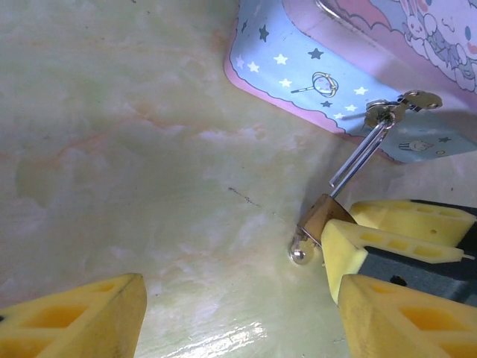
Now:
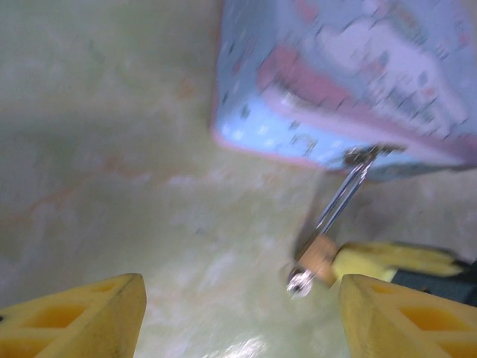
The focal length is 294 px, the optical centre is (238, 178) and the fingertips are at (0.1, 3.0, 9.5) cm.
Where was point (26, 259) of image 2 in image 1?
[56, 203]
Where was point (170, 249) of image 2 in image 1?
[202, 206]
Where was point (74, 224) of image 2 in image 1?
[105, 171]
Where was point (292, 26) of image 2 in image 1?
out of view
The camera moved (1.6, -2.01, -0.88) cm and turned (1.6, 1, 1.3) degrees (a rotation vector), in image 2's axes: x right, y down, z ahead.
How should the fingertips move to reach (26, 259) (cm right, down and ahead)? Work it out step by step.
In image 1: (56, 203)
Lens distortion: small
Without the rotation = (56, 203) rotated by (-1.6, -1, -1.3) degrees = (49, 216)
Parallax in y = 216 − 259 = -43 px
Pixels from centre = 216 − 178 = 38 px
Depth = (focal length × move down − pixels from centre × move ahead) / parallax = (294 × (-2.01) − 38 × (-0.88)) / (-43) = (-590.94 − (-33.44)) / (-43) = -557.5 / (-43) = 13.0 cm
Right of the camera = (x − centre x) × depth / focal length = (26 − 238) × 13.0 / 294 = -9.4 cm
Down from the camera = (y − centre y) × depth / focal length = (259 − 178) × 13.0 / 294 = 3.6 cm
From the fingertips = (right, down, depth) − fingertips = (-9.4, 3.6, 13.0) − (0.1, 3.0, 9.5) = (-9.5, 0.6, 3.5) cm
Between the fingers? no
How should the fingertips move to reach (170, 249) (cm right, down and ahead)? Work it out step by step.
In image 1: (202, 206)
Lens distortion: small
Without the rotation = (202, 206) rotated by (-1.6, -1, -1.3) degrees = (197, 215)
Parallax in y = 215 − 249 = -34 px
Pixels from centre = 215 − 178 = 37 px
Depth = (focal length × move down − pixels from centre × move ahead) / parallax = (294 × (-2.01) − 37 × (-0.88)) / (-34) = (-590.94 − (-32.56)) / (-34) = -558.38 / (-34) = 16.4 cm
Right of the camera = (x − centre x) × depth / focal length = (170 − 238) × 16.4 / 294 = -3.8 cm
Down from the camera = (y − centre y) × depth / focal length = (249 − 178) × 16.4 / 294 = 4.0 cm
From the fingertips = (right, down, depth) − fingertips = (-3.8, 4.0, 16.4) − (0.1, 3.0, 9.5) = (-3.9, 1.0, 6.9) cm
Between the fingers? no
